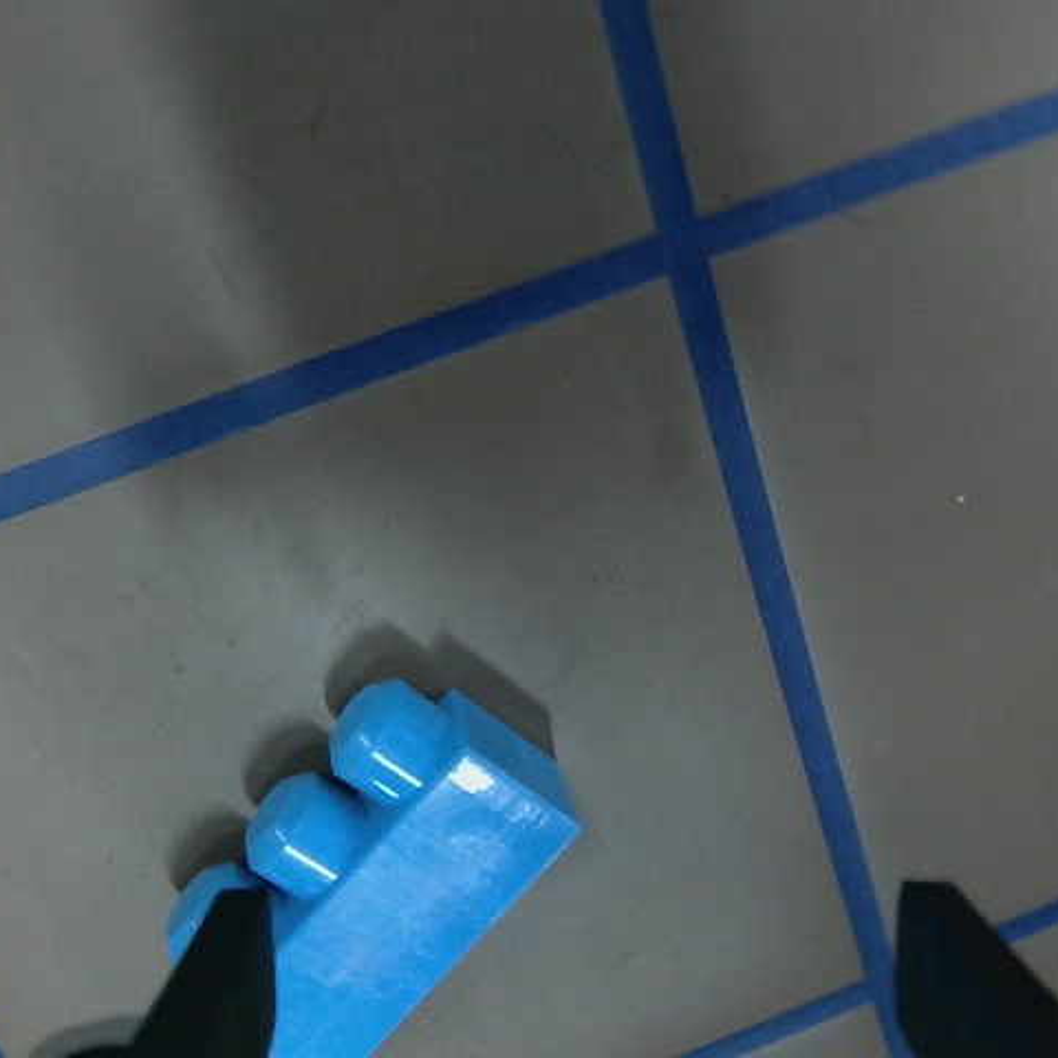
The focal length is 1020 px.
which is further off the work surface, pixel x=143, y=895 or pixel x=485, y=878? pixel x=485, y=878
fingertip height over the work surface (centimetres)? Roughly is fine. 10 cm
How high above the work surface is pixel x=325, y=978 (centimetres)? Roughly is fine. 3 cm
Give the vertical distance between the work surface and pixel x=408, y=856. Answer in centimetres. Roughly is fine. 3 cm
